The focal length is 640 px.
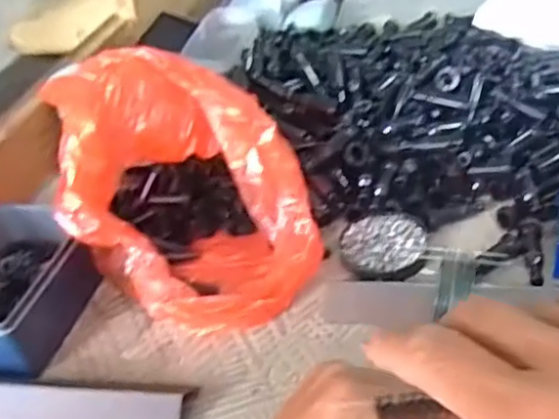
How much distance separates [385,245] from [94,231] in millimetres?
254

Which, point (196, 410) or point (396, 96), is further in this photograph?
point (396, 96)

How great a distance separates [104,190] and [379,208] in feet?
0.810

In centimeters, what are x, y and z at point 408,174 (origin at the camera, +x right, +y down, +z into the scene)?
(13.2, -3.6, 64.7)

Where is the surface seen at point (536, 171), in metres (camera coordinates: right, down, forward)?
(0.263, -0.041, 0.626)

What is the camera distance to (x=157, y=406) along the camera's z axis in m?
0.489

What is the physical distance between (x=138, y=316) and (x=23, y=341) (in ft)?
0.292

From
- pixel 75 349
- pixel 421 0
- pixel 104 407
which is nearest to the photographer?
pixel 104 407

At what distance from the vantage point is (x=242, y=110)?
62.4 centimetres

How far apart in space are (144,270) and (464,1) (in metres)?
0.745

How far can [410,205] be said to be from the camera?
0.642m

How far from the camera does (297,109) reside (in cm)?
72.9

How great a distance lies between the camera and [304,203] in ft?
1.978

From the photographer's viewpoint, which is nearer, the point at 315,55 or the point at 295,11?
the point at 315,55

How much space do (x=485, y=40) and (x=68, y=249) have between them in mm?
646

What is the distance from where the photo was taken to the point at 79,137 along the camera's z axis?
1.865ft

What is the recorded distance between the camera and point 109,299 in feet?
2.052

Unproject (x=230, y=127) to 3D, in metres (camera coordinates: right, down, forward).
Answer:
(-0.041, -0.075, 0.626)

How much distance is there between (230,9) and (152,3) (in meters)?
0.101

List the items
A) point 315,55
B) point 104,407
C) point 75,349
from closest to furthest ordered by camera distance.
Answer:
point 104,407, point 75,349, point 315,55

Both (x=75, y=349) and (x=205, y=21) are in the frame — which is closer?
(x=75, y=349)

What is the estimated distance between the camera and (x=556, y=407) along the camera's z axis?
0.143 meters

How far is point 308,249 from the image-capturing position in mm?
564
